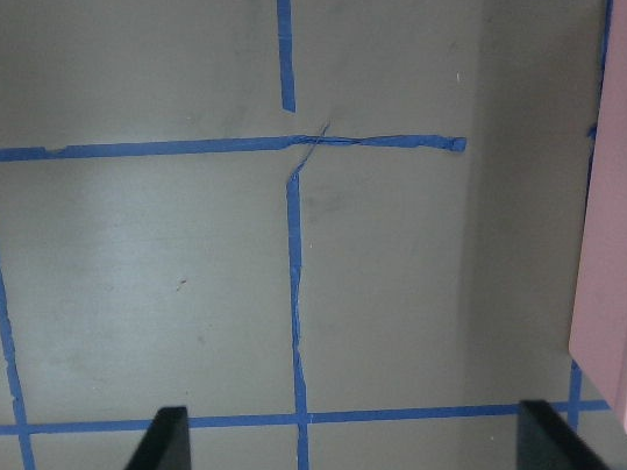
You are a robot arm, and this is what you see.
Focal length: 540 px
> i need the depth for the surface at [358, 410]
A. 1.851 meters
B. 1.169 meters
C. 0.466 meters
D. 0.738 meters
C. 0.466 meters
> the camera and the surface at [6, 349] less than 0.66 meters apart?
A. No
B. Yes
B. Yes
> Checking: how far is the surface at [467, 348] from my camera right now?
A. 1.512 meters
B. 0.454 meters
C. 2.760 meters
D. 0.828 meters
B. 0.454 meters
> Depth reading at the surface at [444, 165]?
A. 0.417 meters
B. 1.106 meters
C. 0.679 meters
A. 0.417 meters
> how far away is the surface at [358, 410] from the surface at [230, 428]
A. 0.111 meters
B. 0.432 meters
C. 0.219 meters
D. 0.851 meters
A. 0.111 meters
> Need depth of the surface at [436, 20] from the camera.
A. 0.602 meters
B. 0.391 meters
B. 0.391 meters
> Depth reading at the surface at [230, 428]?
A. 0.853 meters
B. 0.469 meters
B. 0.469 meters
